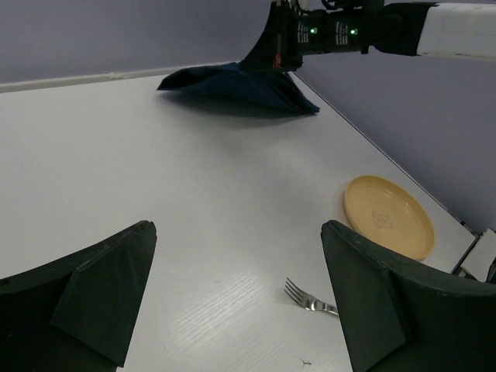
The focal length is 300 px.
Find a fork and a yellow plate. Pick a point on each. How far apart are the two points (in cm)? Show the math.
Fork: pixel (304, 298), depth ≈ 44.6 cm
Yellow plate: pixel (383, 212), depth ≈ 61.9 cm
Difference across the image ≈ 22.4 cm
Depth difference = 61.9 − 44.6 = 17.3 cm
Total distance = √(difference across the image² + depth difference²) = √(22.4² + 17.3²) = 28.3 cm
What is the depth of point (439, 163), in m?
0.737
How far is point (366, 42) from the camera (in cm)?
41.1
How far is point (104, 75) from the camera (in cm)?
62.9
